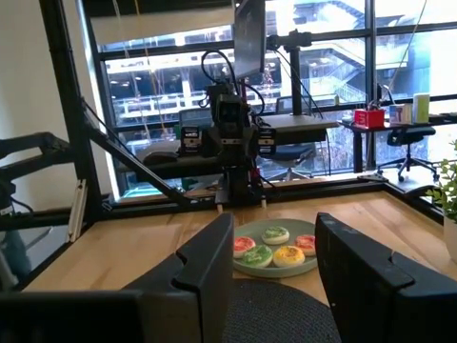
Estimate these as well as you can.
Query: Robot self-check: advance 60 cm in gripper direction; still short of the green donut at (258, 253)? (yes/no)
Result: No.
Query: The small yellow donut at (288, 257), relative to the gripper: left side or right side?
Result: Right.
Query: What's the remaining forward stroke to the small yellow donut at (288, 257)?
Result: About 11.7 in.
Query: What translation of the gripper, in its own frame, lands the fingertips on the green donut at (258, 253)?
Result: Right: 0.1 in, then down: 9.1 in, then forward: 12.3 in.
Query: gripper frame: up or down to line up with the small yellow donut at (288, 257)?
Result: Down.
